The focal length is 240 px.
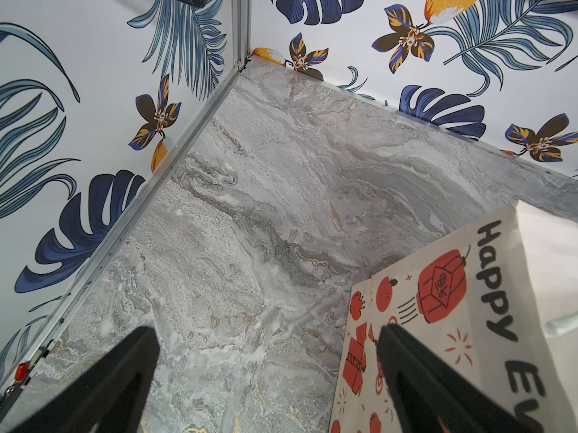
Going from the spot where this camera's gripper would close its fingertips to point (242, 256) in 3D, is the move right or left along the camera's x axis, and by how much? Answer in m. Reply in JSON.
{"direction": "left", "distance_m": 0.066}

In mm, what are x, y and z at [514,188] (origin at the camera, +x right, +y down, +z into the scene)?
(444, -53, 519)

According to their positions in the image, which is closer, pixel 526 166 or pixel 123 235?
pixel 123 235

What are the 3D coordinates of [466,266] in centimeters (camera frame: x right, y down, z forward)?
(12.4, 3.2, 18.5)

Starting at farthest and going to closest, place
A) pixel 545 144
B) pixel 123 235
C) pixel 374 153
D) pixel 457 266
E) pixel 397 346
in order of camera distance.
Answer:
pixel 545 144
pixel 374 153
pixel 123 235
pixel 457 266
pixel 397 346

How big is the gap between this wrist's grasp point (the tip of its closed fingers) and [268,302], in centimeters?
27.1

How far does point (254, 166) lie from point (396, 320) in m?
0.31

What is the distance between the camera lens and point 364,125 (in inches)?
20.56

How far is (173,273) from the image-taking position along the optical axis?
348 mm

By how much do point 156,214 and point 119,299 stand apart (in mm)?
124

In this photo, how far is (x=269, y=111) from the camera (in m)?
0.50

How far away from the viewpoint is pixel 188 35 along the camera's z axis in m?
0.39

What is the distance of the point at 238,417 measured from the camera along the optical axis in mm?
303

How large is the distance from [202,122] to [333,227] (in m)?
0.33

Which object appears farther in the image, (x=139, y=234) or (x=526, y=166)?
(x=526, y=166)

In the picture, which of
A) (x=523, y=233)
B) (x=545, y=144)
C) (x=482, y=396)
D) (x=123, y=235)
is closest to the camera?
(x=482, y=396)

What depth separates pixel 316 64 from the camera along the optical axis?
555 mm

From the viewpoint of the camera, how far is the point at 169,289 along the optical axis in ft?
1.11

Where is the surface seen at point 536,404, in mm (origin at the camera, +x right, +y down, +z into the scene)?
(115, 83, 130)

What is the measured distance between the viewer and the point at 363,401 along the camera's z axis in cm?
26.1

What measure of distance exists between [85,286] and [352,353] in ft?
1.25

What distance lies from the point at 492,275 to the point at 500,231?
28 mm

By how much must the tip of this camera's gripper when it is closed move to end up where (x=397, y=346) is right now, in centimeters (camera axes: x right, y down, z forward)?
(4.6, -0.2, -0.5)

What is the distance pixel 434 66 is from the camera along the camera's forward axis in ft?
1.59

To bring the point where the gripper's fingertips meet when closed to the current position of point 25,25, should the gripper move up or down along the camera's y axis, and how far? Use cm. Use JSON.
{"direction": "up", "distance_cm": 19.9}

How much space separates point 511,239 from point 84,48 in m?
0.41

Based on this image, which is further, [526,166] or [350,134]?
[526,166]
